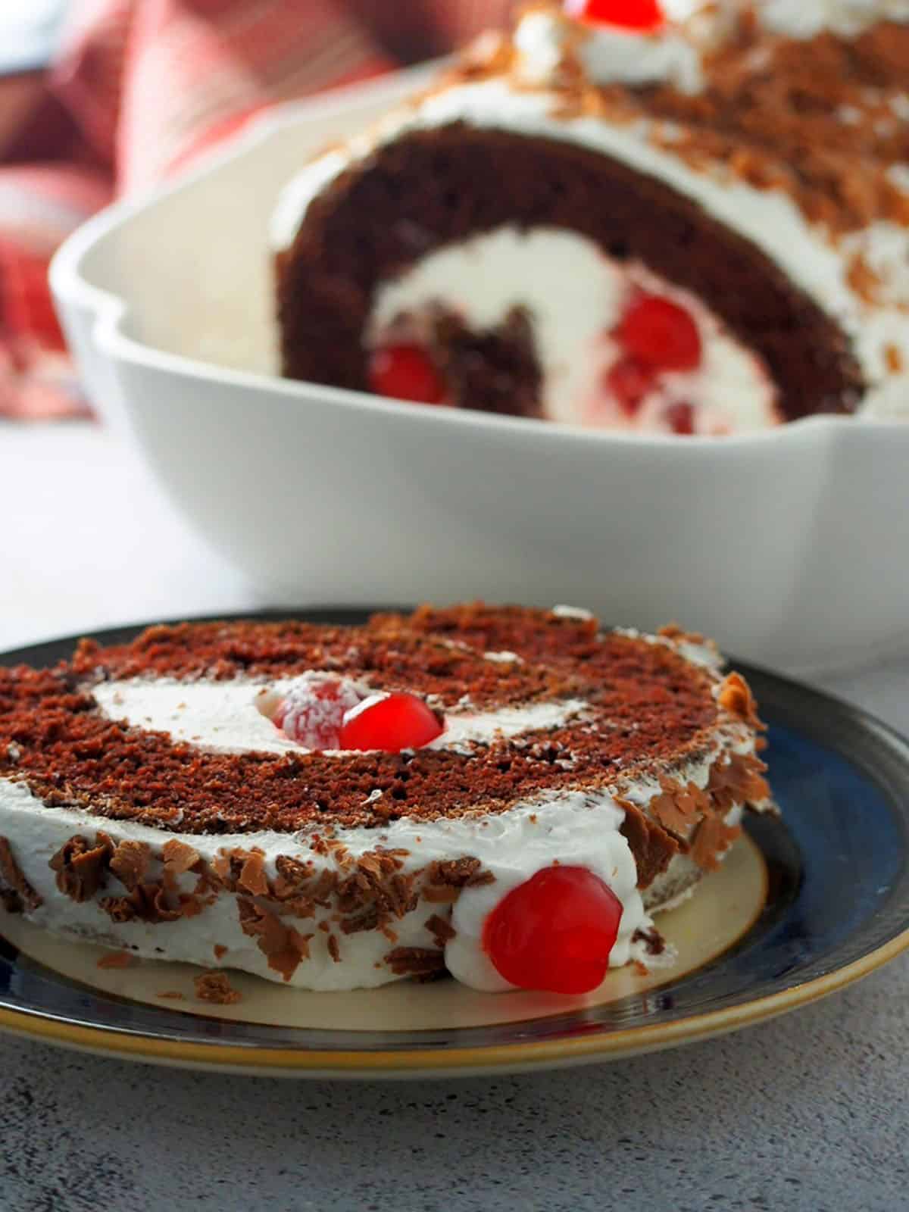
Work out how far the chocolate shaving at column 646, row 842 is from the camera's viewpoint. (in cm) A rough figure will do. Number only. 40
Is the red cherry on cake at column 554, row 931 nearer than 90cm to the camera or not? Yep.
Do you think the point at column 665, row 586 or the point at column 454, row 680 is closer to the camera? point at column 454, row 680
